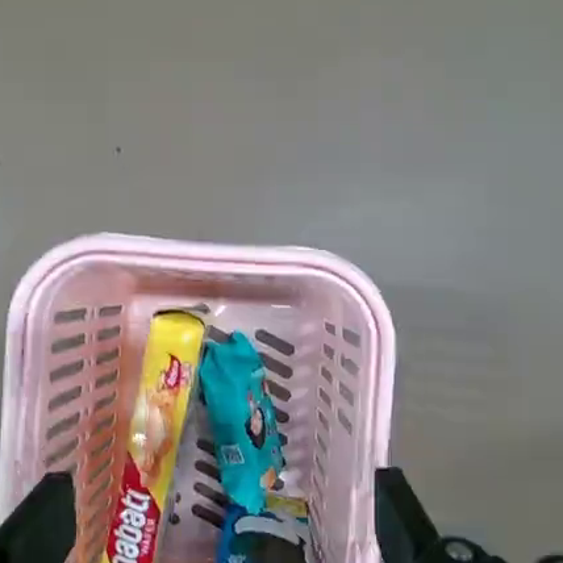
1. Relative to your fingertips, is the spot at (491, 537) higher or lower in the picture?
lower
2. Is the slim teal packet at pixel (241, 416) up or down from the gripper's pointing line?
down
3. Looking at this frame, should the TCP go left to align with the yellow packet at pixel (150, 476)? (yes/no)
yes
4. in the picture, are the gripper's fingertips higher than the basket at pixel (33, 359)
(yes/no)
no
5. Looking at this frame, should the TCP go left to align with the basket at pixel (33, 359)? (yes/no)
yes
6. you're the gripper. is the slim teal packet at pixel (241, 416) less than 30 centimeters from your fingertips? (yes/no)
yes
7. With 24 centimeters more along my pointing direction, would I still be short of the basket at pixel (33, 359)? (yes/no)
no
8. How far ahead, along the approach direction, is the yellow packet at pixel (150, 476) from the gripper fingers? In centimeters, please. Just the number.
15.1
